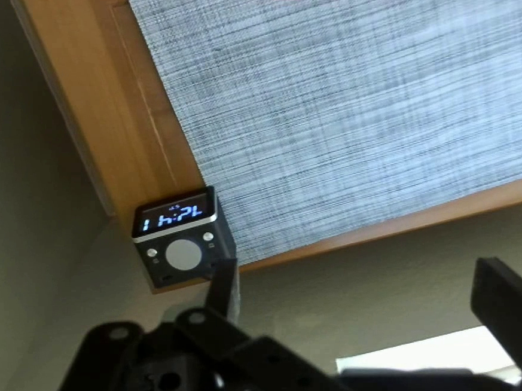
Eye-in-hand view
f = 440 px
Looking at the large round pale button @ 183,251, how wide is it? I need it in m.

approx. 0.040 m

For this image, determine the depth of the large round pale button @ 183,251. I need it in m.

approx. 0.490 m

